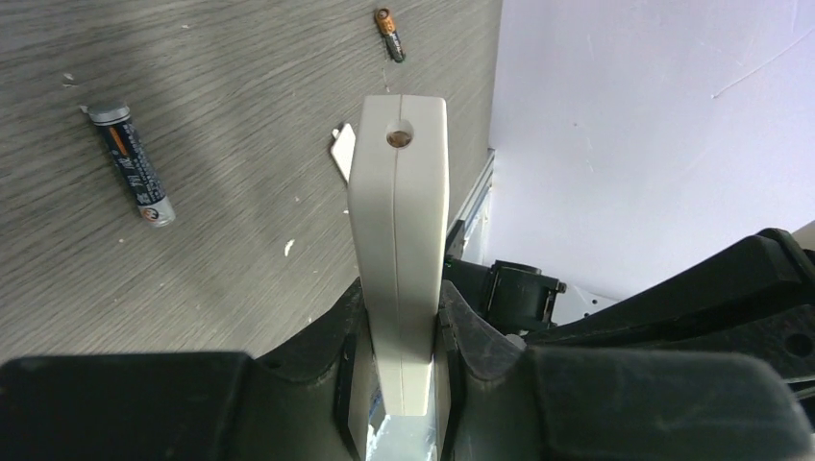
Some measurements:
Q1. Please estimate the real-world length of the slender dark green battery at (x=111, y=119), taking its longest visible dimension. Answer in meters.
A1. 0.042 m

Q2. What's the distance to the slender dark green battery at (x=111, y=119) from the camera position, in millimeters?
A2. 121 mm

